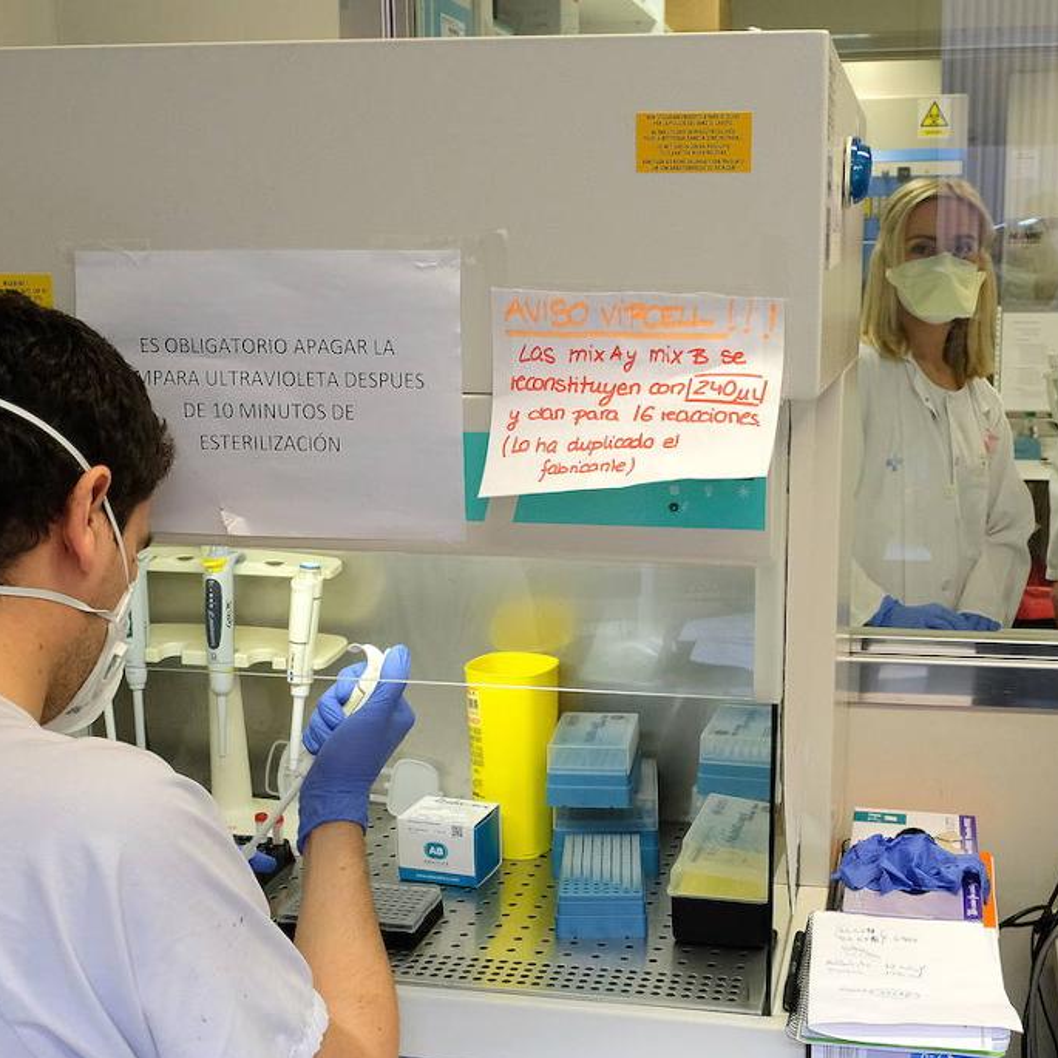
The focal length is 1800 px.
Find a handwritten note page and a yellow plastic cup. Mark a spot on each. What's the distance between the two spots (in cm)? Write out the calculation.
Handwritten note page: pixel (629, 389), depth ≈ 135.2 cm
Yellow plastic cup: pixel (515, 743), depth ≈ 161.3 cm
Gap in the image plane ≈ 30.6 cm
Depth gap = 161.3 − 135.2 = 26.1 cm
Straight-line distance = √(gap in the image plane² + depth gap²) = √(30.6² + 26.1²) = 40.2 cm
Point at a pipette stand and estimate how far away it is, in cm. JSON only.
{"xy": [247, 658], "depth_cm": 159.8}
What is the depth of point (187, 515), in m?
1.45
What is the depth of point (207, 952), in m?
1.16
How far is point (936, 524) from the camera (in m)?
2.09
